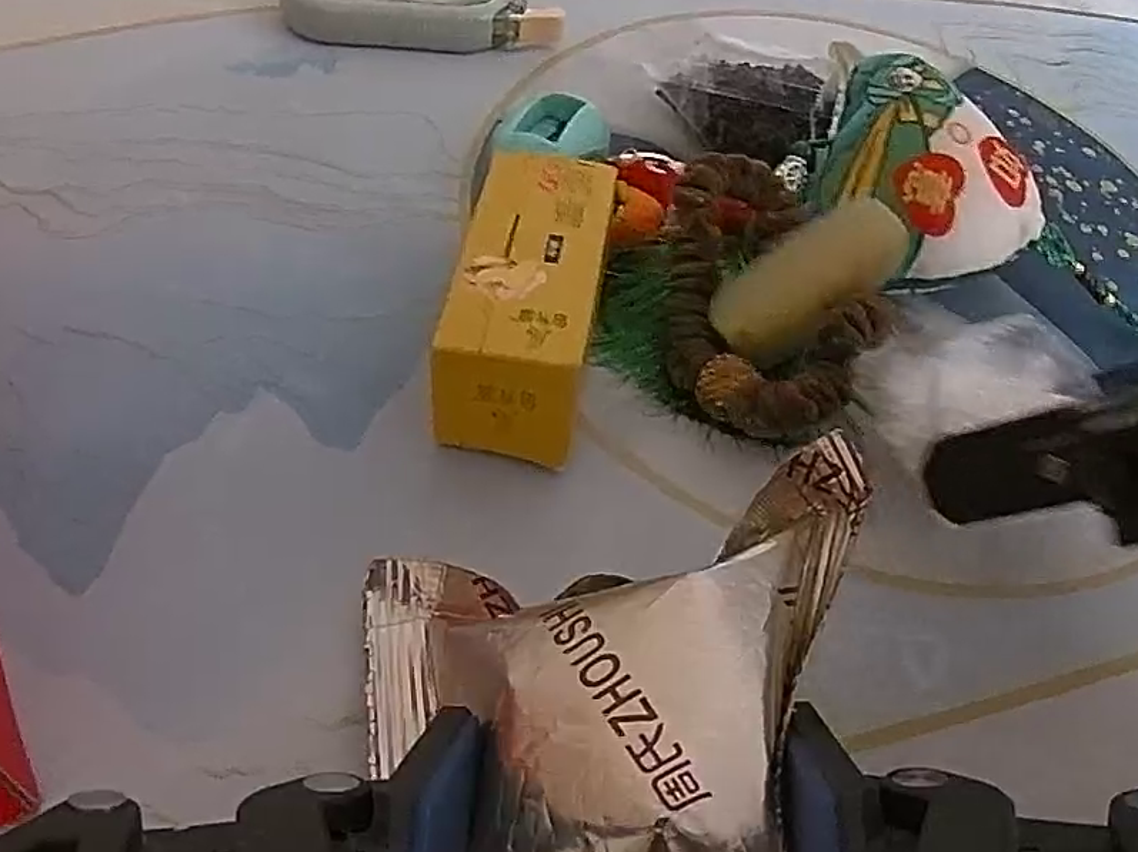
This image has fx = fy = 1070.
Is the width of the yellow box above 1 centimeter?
Yes

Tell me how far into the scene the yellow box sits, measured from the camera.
Roughly 21.5 centimeters from the viewpoint.

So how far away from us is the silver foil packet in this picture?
I'd say 13.5 centimeters.

